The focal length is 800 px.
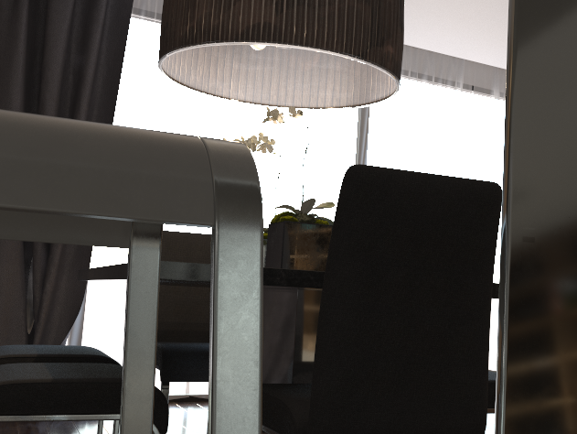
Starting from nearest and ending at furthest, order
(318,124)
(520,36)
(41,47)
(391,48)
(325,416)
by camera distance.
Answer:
(520,36)
(325,416)
(391,48)
(41,47)
(318,124)

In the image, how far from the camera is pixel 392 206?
160cm

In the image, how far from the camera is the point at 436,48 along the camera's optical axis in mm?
5611

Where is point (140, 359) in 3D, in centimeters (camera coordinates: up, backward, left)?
(-14, -81, 14)

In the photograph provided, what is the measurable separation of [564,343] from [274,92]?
252 centimetres

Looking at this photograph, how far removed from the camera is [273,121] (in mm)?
2364

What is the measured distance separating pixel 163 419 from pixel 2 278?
3.06 m

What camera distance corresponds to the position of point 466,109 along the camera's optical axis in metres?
6.36

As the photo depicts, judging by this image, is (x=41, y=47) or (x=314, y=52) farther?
(x=41, y=47)

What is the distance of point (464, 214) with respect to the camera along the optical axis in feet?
5.42

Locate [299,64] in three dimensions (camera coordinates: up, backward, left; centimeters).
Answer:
(48, -253, -4)

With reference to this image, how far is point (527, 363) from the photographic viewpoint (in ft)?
1.46

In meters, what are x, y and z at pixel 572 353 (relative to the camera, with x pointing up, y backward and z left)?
(-0.08, -0.46, -0.17)

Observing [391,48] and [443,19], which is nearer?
[391,48]

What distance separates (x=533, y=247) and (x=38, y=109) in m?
4.73

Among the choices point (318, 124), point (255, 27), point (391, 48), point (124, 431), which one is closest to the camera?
point (124, 431)

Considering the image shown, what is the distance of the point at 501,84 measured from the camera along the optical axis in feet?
21.5

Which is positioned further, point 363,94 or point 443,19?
point 443,19

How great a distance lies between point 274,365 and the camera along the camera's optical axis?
2.36m

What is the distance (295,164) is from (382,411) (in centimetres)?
414

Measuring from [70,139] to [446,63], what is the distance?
6.09 m

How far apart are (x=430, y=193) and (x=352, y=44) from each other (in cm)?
90

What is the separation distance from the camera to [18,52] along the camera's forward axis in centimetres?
479
